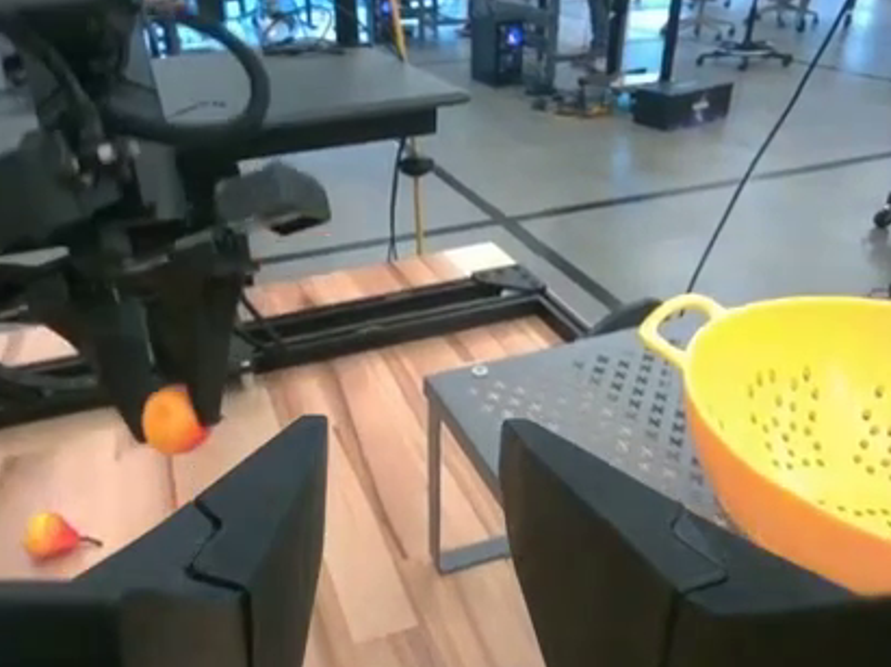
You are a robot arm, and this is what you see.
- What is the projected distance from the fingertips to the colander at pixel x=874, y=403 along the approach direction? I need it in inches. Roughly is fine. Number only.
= 7
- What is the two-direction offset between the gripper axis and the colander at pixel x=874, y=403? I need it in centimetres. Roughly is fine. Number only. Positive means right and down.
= 21, 8
